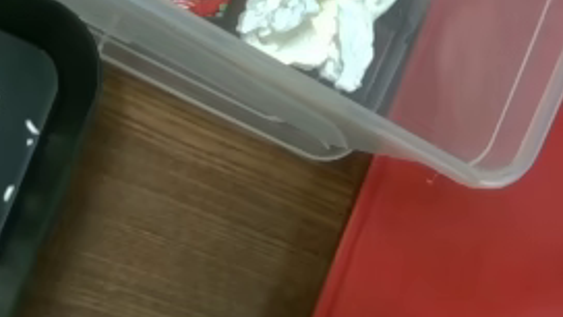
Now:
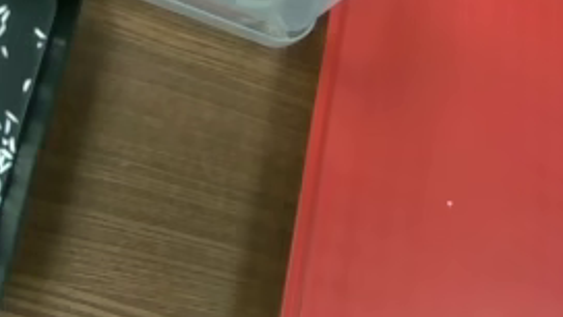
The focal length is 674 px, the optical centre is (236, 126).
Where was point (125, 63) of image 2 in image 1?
[130, 165]
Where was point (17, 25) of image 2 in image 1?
[5, 116]
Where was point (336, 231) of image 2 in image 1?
out of view
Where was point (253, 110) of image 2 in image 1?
[270, 230]
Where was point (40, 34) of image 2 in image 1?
[32, 127]
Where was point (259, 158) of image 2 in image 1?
[266, 287]
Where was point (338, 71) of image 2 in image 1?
[379, 187]
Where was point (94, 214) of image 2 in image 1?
out of view
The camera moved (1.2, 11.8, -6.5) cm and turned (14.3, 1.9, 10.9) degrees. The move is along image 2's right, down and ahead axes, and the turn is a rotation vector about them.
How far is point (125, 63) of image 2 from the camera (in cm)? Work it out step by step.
Same point in image 1: (130, 165)
Lens distortion: small
Corrected for the turn = (130, 165) rotated by (-14.3, -1.9, -10.9) degrees = (127, 363)
Parallax in y = 363 − 63 = 300 px
Pixels from centre = 363 − 126 = 237 px
Depth = (focal length × move down − pixels from centre × move ahead) / parallax = (674 × 11.8 − 237 × (-6.5)) / 300 = (7953.2 − (-1540.5)) / 300 = 9493.7 / 300 = 31.6 cm
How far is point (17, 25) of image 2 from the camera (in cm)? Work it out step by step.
Same point in image 1: (5, 116)
Lens distortion: small
Corrected for the turn = (5, 116) rotated by (-14.3, -1.9, -10.9) degrees = (-10, 336)
Parallax in y = 336 − 25 = 311 px
Pixels from centre = 336 − 126 = 210 px
Depth = (focal length × move down − pixels from centre × move ahead) / parallax = (674 × 11.8 − 210 × (-6.5)) / 311 = (7953.2 − (-1365)) / 311 = 9318.2 / 311 = 30.0 cm
